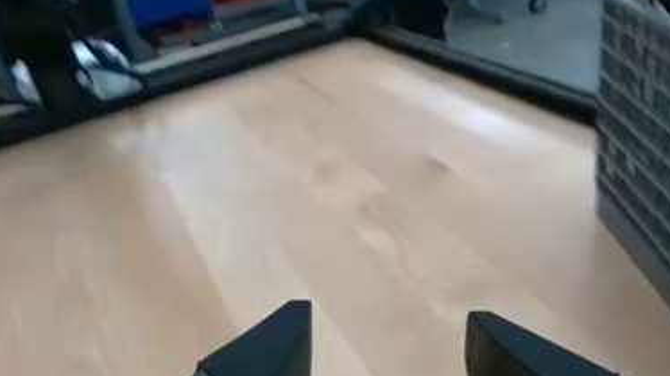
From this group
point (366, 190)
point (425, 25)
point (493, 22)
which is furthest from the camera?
point (493, 22)

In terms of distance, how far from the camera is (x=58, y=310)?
35.9cm

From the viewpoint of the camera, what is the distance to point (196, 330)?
1.045ft

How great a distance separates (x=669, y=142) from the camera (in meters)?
0.24

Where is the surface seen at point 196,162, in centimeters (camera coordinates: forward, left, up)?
(52.1, 12.4, 2.3)

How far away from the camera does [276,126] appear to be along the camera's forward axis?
1.831 ft

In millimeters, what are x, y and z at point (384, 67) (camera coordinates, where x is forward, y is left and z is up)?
(652, -55, 134)

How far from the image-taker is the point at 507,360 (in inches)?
3.23

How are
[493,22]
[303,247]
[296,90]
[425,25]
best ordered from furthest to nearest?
[493,22] → [425,25] → [296,90] → [303,247]

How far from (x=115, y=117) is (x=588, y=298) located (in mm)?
564

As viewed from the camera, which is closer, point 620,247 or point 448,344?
point 448,344

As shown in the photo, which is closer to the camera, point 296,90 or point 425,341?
point 425,341

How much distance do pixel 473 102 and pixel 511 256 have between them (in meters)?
0.23

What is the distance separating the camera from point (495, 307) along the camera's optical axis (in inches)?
11.41

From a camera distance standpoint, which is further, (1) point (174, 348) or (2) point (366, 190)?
(2) point (366, 190)

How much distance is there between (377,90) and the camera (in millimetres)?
589

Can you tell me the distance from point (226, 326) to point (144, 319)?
5.5 centimetres

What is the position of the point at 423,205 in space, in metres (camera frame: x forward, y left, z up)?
(0.387, -0.059, -0.012)

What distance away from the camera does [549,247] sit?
1.060ft

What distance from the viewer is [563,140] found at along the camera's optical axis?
1.402 feet

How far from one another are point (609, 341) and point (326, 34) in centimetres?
58.3

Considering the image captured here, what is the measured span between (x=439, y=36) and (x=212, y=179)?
2.37 m

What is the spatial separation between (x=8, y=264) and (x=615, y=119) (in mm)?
412
